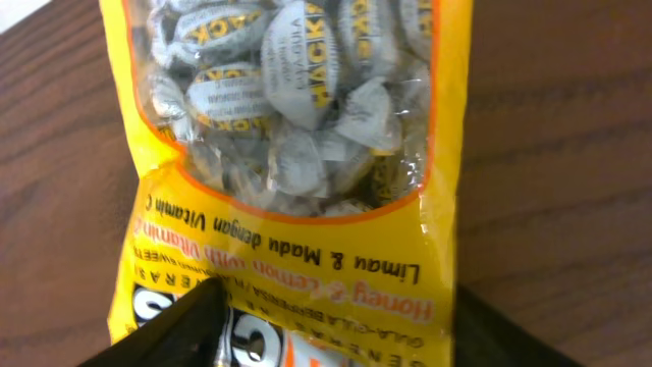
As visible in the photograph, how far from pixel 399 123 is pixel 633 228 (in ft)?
0.241

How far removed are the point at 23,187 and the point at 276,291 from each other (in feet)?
0.423

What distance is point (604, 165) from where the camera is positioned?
0.091 meters

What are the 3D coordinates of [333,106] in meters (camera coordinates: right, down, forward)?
(0.003, -0.018, 0.079)

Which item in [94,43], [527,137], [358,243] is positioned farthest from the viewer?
[94,43]

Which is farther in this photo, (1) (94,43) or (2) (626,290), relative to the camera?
(1) (94,43)

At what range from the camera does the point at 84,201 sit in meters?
0.130

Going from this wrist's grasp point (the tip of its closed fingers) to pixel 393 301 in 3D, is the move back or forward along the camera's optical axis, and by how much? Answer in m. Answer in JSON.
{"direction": "back", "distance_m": 0.022}

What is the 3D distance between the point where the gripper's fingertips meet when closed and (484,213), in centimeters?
5.5

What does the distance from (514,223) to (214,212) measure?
85mm

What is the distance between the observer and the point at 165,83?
92 mm

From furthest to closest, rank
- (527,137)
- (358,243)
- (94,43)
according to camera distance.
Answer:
(94,43)
(527,137)
(358,243)

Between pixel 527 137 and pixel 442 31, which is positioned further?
pixel 527 137

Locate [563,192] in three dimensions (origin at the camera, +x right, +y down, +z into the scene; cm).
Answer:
(6.8, 0.3, 9.3)

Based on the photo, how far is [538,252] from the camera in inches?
3.73

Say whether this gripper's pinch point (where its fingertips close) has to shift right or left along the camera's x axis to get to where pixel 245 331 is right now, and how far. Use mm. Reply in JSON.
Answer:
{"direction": "left", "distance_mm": 21}

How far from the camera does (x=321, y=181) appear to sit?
7.9cm

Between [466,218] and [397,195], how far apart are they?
1.50 inches

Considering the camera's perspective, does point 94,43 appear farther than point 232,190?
Yes

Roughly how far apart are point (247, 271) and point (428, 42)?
2.77 inches

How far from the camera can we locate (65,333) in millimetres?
133

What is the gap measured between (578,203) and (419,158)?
0.056 m

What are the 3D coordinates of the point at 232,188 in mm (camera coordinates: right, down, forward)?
(-24, 2, 87)

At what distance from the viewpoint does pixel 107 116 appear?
127mm

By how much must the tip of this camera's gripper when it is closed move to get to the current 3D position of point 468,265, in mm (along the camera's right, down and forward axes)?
(44, -10, 4)

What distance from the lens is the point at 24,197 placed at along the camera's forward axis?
13.7cm

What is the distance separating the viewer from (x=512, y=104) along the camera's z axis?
96mm
